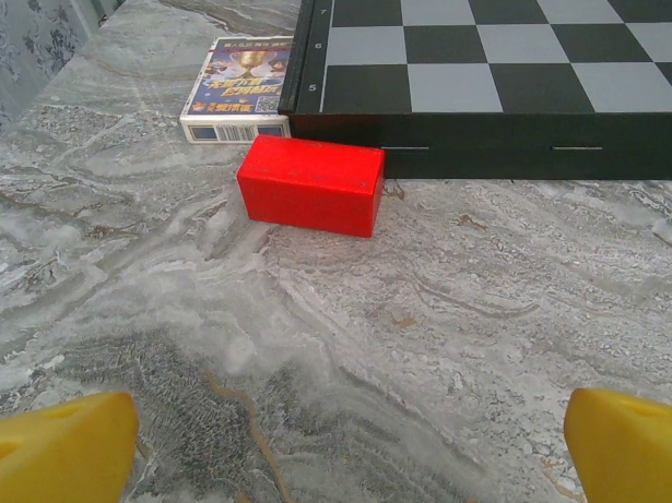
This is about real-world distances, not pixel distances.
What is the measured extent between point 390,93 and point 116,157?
0.157 m

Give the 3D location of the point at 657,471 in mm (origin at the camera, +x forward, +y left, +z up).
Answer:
(66, -51, -35)

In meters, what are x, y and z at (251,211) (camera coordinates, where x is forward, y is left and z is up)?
(0.202, 0.039, 0.019)

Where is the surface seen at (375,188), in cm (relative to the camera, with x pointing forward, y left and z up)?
(18.1, -1.7, 2.7)

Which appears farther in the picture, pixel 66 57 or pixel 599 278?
pixel 66 57

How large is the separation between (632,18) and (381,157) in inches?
6.87

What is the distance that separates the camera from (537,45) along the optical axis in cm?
21.9

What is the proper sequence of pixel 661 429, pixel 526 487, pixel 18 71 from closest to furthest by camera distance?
pixel 661 429, pixel 526 487, pixel 18 71

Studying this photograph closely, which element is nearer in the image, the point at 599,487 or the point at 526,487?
the point at 599,487

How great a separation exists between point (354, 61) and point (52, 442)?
20.1 cm

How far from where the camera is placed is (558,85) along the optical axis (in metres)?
0.196

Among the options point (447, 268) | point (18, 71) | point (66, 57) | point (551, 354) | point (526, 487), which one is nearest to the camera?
point (526, 487)

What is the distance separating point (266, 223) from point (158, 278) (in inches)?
2.13

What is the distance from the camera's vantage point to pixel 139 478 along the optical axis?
14.1 cm

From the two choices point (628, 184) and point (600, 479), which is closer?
point (600, 479)

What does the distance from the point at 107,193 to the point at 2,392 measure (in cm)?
10.5

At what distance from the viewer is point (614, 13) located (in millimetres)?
236

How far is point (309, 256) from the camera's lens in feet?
0.635

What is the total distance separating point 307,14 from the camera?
0.249 meters

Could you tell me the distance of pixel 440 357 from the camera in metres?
0.162

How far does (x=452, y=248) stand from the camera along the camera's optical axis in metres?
0.193

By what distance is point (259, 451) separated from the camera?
0.474ft
